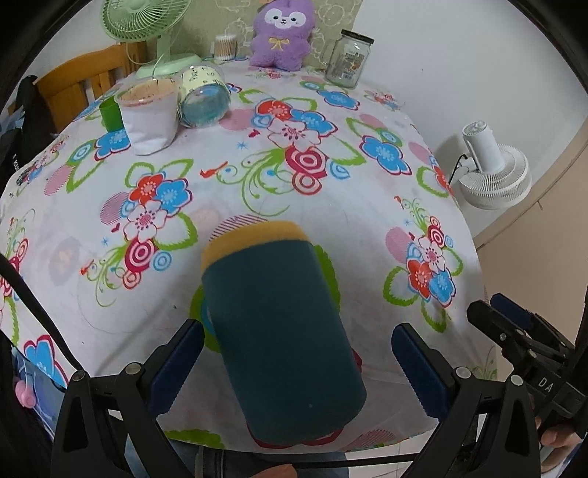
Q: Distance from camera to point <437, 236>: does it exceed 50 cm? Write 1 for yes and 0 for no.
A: 0
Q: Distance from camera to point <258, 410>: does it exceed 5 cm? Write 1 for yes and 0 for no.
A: 1
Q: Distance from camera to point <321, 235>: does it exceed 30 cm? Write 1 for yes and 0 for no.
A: 0
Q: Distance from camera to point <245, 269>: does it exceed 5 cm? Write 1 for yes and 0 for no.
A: 1
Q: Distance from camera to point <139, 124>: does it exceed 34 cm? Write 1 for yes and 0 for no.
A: 0
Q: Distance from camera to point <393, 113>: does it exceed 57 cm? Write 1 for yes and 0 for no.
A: 0
